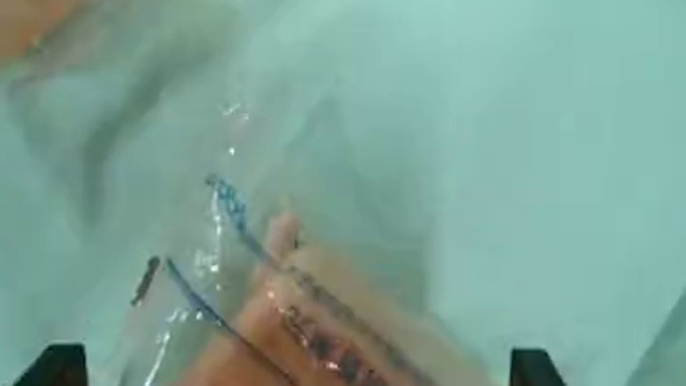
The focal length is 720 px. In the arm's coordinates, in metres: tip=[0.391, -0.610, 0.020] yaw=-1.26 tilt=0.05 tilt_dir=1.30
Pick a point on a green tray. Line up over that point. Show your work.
Green tray: pixel (610, 106)
Spot straight below the gripper: (302, 358)
Error right in the picture ≈ 0.069 m
Error up in the picture ≈ 0.054 m
Picture right, in the arm's axes = (cos(yaw), sin(yaw)) = (cos(-1.26), sin(-1.26)) = (0.306, -0.952)
Picture up, in the arm's axes = (-sin(yaw), cos(yaw)) = (0.952, 0.306)
Move = error right × picture right + error up × picture up = 0.069 × (0.306, -0.952) + 0.054 × (0.952, 0.306) = (0.073, -0.049) m
New position = tip + move = (0.391, -0.610) + (0.073, -0.049) = (0.464, -0.659) m
Distance to move = √(0.073² + (-0.049)²) = 0.088 m
Lined up before moving (within 0.02 m)? 0.088 ≥ 0.02, so no
